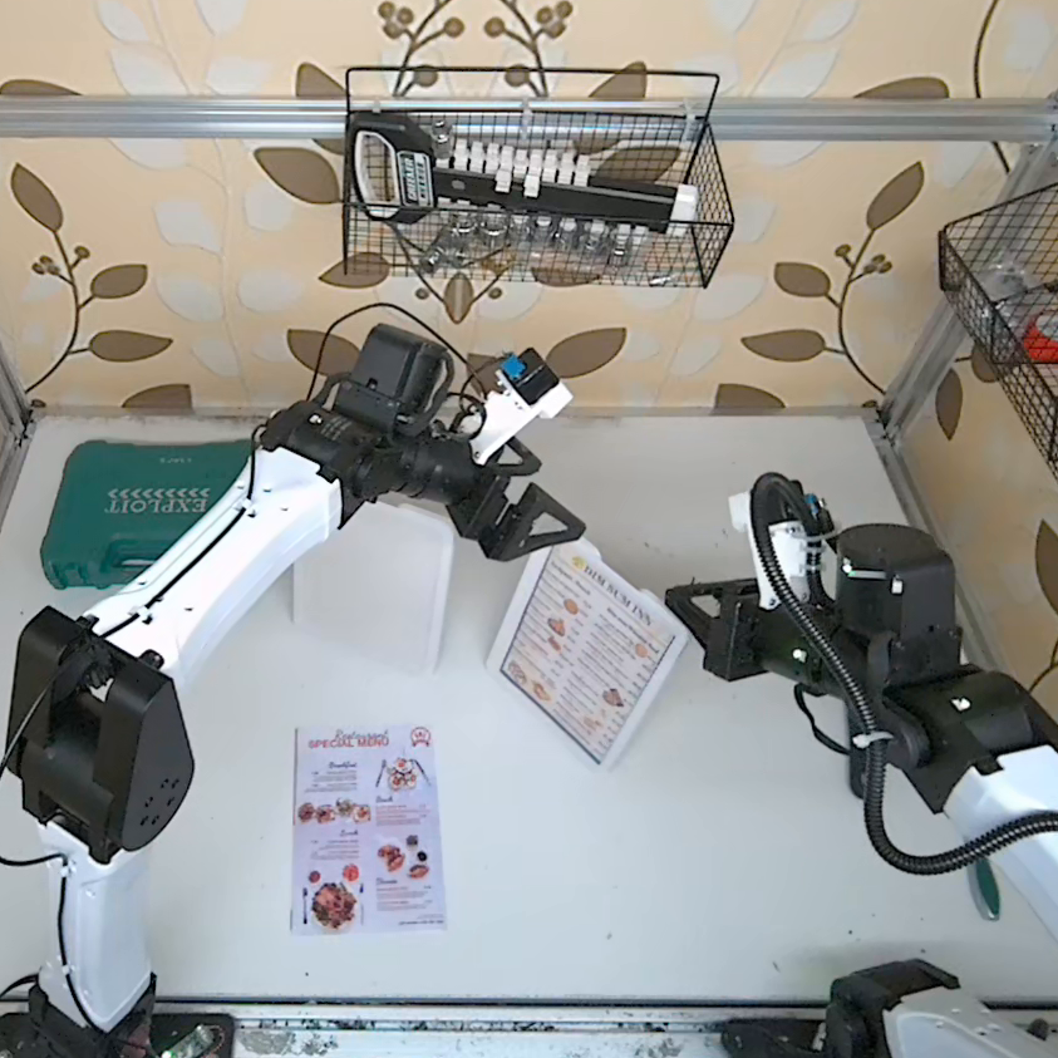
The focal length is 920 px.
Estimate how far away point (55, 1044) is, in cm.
65.8
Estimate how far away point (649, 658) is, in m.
0.811
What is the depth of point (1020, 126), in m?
0.922
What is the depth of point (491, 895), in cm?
84.3
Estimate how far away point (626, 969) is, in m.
0.807
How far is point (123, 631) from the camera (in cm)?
51.0
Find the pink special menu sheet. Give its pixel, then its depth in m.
(368, 832), 0.881 m
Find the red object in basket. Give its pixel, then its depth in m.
(1052, 336), 0.819 m
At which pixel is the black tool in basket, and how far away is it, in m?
(397, 165), 0.861 m
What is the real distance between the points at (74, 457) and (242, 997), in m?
0.637
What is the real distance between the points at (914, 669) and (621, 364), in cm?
67.8
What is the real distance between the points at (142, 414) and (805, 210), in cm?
84.5
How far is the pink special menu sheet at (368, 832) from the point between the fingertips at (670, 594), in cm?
36.6
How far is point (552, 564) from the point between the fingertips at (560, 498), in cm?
9.0
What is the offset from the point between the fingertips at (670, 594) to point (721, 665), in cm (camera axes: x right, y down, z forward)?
0.7, 4.3, -10.1
